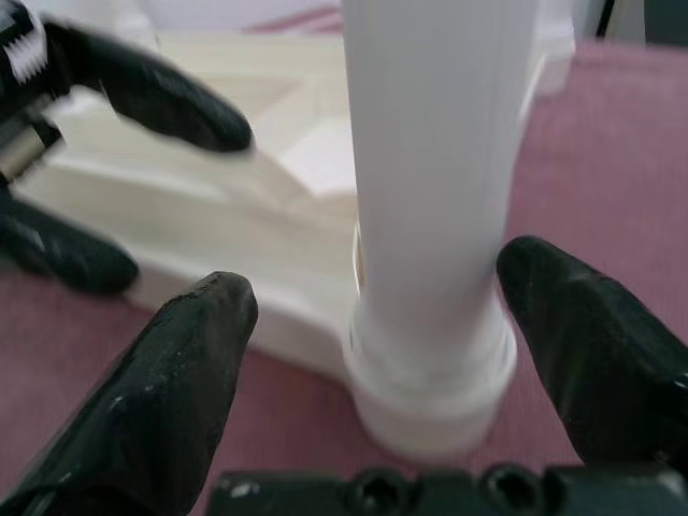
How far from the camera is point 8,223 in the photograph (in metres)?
0.138

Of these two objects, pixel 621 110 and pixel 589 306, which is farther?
pixel 621 110

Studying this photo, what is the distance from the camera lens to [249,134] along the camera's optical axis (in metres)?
0.177

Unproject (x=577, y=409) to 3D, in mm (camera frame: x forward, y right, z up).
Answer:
(73, 39, -26)

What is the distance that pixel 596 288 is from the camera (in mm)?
73

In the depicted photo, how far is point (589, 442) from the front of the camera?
0.071 metres

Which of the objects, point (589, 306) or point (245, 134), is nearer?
point (589, 306)

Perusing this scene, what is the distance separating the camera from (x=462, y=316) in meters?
0.107

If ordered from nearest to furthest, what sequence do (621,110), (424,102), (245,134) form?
(424,102)
(245,134)
(621,110)

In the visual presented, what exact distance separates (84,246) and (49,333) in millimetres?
110

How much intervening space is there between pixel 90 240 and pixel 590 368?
0.470 ft

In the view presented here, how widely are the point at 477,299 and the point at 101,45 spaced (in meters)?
0.178

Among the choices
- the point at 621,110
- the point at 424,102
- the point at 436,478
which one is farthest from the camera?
the point at 621,110

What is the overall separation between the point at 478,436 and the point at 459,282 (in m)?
0.068

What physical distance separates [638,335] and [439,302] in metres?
0.046

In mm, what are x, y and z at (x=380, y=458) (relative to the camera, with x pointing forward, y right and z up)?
(142, 11, -68)

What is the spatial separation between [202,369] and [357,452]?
92 millimetres

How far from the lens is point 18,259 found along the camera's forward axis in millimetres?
140

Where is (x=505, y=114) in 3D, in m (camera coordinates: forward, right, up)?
(0.084, 0.031, 0.027)

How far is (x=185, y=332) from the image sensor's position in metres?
0.070

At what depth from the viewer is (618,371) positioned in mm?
63

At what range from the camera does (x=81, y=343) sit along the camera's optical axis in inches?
8.29
